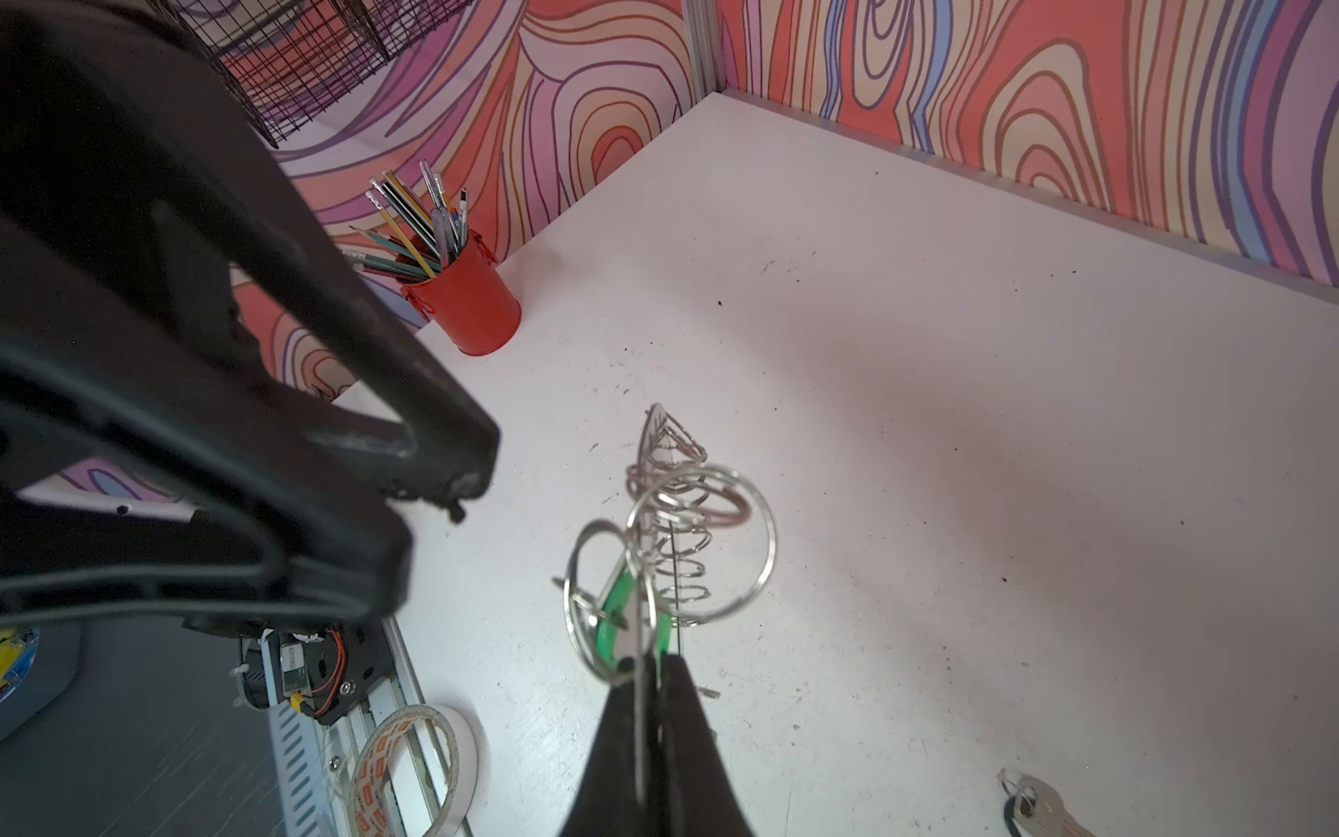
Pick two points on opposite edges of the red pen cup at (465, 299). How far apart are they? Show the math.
Real span ~ 10.6 cm
Edge pixels: (443, 268), (500, 346)
Span in the image = sqrt((500 - 443)**2 + (346 - 268)**2) = 97 px
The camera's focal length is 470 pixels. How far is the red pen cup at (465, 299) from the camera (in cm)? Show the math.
Distance from the camera = focal length * real span / span in the image = 470 * 10.6 / 97 = 51.4 cm
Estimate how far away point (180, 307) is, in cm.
8.0
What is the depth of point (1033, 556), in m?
0.319
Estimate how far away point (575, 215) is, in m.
0.659
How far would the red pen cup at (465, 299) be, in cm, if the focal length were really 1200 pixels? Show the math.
Distance from the camera = focal length * real span / span in the image = 1200 * 10.6 / 97 = 131.1 cm
